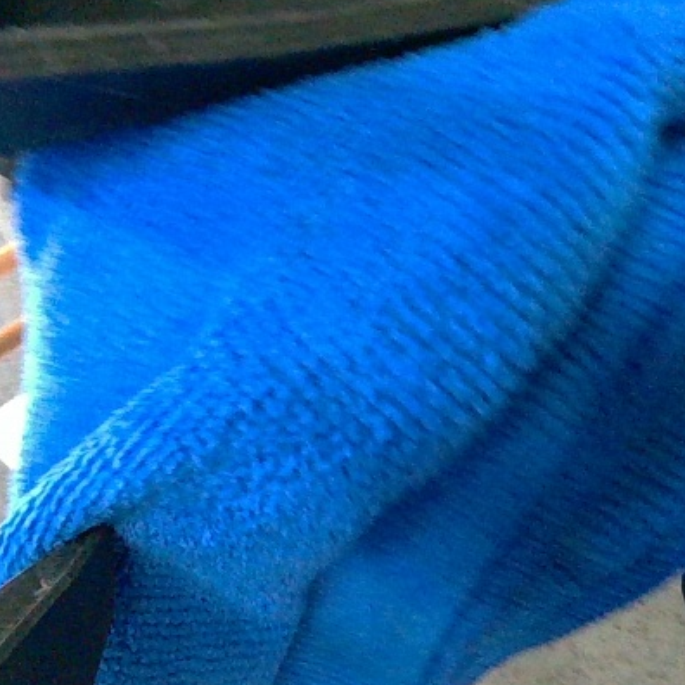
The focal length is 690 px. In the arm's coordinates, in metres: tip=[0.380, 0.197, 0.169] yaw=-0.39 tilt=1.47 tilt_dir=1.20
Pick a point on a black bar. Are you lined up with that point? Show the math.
Black bar: at (172, 25)
Spot straight below the gripper: (382, 541)
Error right in the picture: about -0.011 m
Error up in the picture: about 0.015 m
Picture right, in the arm's axes = (cos(yaw), sin(yaw)) = (cos(-0.39), sin(-0.39)) = (0.925, -0.380)
Picture up, in the arm's axes = (-sin(yaw), cos(yaw)) = (0.380, 0.925)
Move = error right * picture right + error up * picture up = -0.011 * (0.925, -0.380) + 0.015 * (0.380, 0.925) = (-0.004, 0.018) m
New position = tip + move = (0.380, 0.197) + (-0.004, 0.018) = (0.376, 0.215) m
Distance to move = sqrt((-0.004)^2 + 0.018^2) = 0.018 m
Lined up (within 0.02 m)? 0.018 < 0.02, so yes
